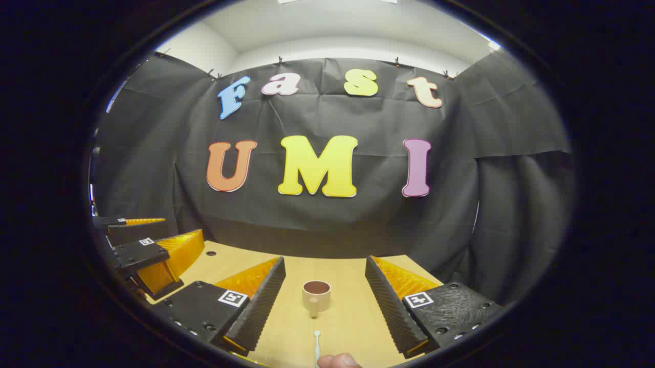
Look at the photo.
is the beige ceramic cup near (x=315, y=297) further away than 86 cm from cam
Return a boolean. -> False
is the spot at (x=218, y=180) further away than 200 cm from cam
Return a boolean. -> False
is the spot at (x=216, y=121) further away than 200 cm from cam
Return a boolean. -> False
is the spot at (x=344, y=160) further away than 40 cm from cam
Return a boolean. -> True
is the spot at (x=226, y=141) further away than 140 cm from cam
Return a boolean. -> False
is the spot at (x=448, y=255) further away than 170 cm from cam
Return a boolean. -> False
